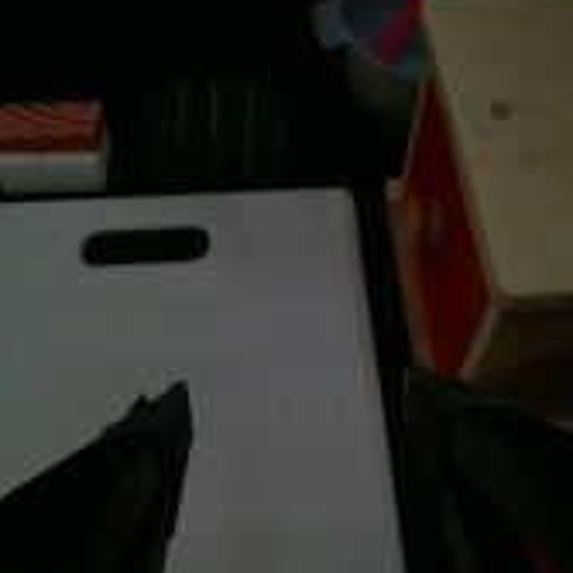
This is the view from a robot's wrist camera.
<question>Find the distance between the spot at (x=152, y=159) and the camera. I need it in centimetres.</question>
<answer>around 33.4cm</answer>
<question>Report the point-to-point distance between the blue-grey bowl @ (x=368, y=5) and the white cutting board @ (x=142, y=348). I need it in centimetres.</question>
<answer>around 24.7cm</answer>
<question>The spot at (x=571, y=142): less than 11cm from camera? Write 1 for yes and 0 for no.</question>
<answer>0</answer>
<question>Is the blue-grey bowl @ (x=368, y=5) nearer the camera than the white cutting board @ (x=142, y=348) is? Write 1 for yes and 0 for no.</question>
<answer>0</answer>
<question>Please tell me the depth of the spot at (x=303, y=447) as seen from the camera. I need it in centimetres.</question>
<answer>around 25.5cm</answer>
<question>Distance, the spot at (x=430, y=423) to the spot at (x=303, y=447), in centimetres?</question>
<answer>around 13.2cm</answer>
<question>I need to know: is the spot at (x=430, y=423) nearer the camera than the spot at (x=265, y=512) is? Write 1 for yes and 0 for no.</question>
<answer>1</answer>
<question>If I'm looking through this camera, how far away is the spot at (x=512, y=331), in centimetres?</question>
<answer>around 20.4cm</answer>
